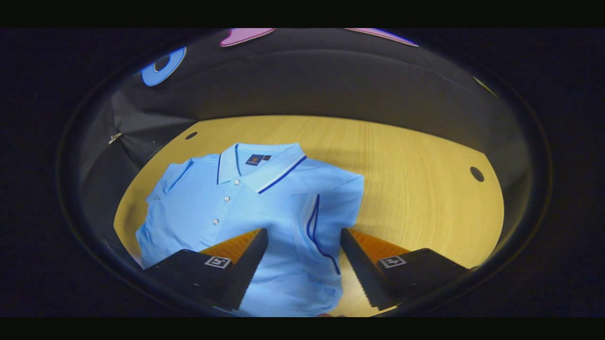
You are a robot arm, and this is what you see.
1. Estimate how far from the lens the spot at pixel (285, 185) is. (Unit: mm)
210 mm
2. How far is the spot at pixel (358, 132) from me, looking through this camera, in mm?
292 mm
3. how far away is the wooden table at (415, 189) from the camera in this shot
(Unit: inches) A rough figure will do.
7 in
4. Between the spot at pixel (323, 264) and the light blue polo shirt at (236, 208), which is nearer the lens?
the spot at pixel (323, 264)
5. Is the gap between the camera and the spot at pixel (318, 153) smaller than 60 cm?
yes
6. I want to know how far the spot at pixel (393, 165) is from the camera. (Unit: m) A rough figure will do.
0.23 m
